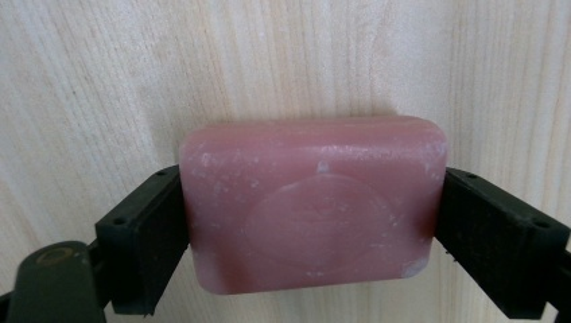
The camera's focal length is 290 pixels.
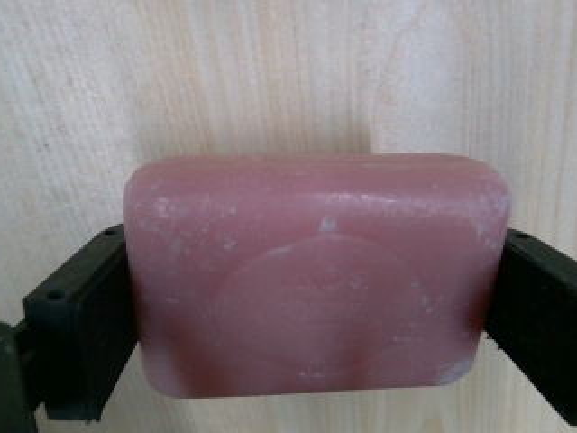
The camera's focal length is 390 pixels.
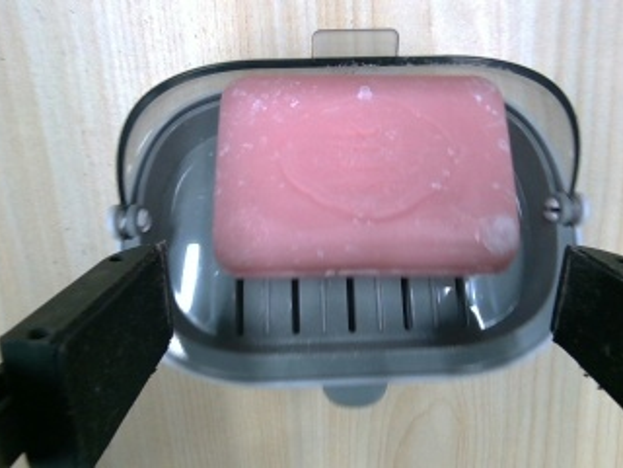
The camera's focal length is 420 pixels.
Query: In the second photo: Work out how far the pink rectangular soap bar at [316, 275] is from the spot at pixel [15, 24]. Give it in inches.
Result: around 4.0 inches
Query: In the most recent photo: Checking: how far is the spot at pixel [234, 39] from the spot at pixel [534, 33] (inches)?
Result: around 4.3 inches
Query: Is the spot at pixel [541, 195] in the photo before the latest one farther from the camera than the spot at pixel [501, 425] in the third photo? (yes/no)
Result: no
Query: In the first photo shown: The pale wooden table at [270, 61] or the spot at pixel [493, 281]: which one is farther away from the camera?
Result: the pale wooden table at [270, 61]
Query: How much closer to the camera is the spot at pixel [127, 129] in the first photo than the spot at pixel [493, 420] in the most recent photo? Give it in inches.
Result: 3.6 inches
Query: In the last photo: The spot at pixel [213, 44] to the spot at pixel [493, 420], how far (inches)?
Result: around 7.7 inches
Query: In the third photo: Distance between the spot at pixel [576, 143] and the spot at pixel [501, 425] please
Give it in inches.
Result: around 5.0 inches
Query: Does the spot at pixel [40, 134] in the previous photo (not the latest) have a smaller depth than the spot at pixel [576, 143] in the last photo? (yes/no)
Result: yes
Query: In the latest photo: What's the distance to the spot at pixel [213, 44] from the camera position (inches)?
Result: around 6.0 inches
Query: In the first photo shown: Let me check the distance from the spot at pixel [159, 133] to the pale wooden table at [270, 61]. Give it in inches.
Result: around 1.8 inches
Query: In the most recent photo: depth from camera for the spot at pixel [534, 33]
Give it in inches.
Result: around 5.9 inches
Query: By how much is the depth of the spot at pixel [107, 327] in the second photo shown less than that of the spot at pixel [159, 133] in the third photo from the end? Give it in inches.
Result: 1.2 inches
